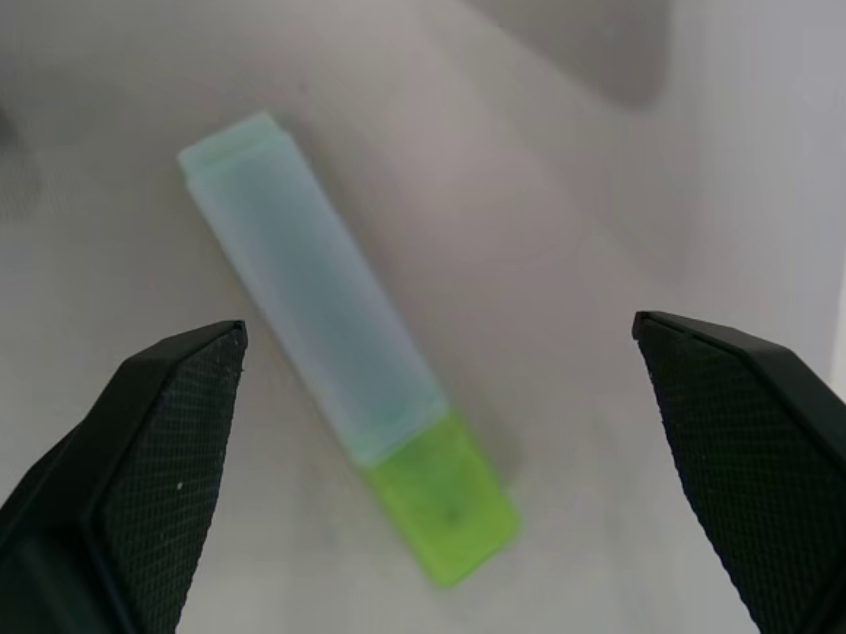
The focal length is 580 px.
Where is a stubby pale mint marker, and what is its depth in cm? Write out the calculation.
Position in the image: (293, 254)
Endpoints: (221, 133), (480, 563)
Size in pixels = √((480 − 221)² + (563 − 133)²) = 502 px
Actual size ≈ 12.5 cm
Distance = focal length × actual size ÷ size in pixels = 580 × 12.5 ÷ 502 = 14.4 cm
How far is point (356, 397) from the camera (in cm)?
14.5
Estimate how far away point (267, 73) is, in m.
0.149
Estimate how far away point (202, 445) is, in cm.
8.0
